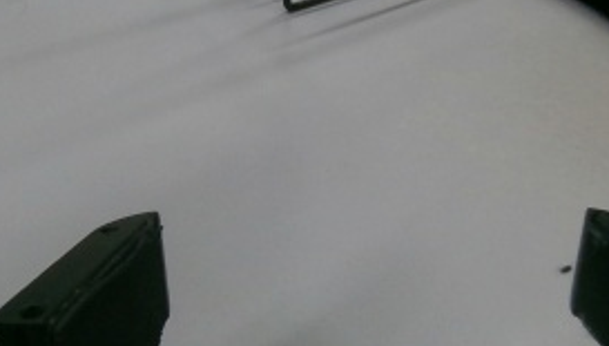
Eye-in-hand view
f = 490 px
Q1. Using depth, how far is the spot at (322, 43) from the spot at (179, 54)?
(A) 15 centimeters
(B) 7 centimeters
(C) 31 centimeters
A1. (B) 7 centimeters

Q2. Using depth, how far is the spot at (286, 68) from the spot at (90, 313)?
(A) 19 centimeters
(B) 11 centimeters
A2. (A) 19 centimeters

Q3. Using depth, how far is the spot at (192, 72) from the spot at (503, 36)?
(A) 53 centimeters
(B) 91 centimeters
(C) 17 centimeters
(D) 30 centimeters
A3. (C) 17 centimeters

Q4. Can you see whether the spot at (90, 313) or the spot at (179, 54) is farther from the camera?
(A) the spot at (90, 313)
(B) the spot at (179, 54)
A4. (B) the spot at (179, 54)

Q5. closer to camera: the spot at (286, 68) or the spot at (61, 121)?
(A) the spot at (61, 121)
(B) the spot at (286, 68)
A5. (A) the spot at (61, 121)

